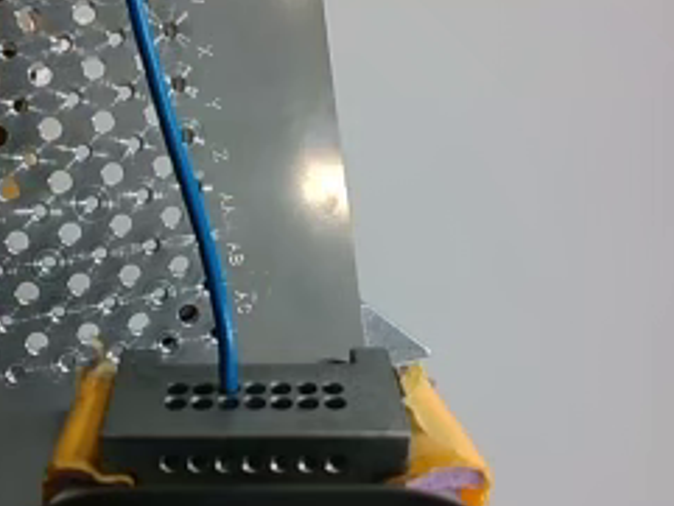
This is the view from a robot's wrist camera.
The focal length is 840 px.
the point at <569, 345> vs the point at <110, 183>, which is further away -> the point at <569, 345>
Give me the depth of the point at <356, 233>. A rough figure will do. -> about 38 cm
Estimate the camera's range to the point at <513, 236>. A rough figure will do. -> about 41 cm
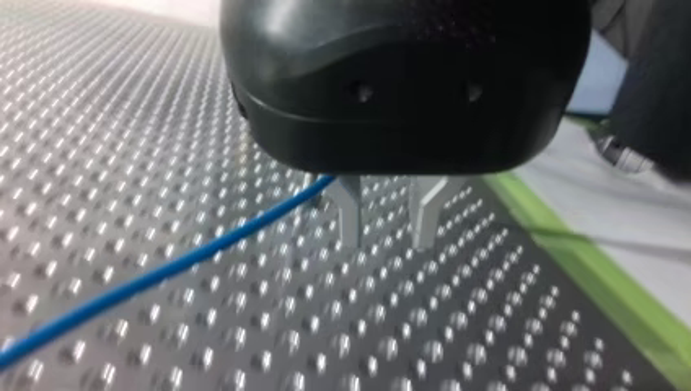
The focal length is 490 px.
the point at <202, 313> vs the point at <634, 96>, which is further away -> the point at <634, 96>
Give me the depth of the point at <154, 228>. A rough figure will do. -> about 23 cm
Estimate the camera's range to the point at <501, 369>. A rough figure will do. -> about 20 cm
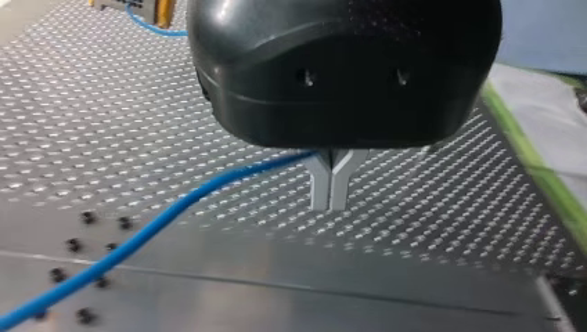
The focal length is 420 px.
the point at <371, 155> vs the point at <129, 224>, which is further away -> the point at <371, 155>
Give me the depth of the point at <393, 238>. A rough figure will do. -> about 43 cm
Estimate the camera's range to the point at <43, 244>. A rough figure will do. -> about 33 cm
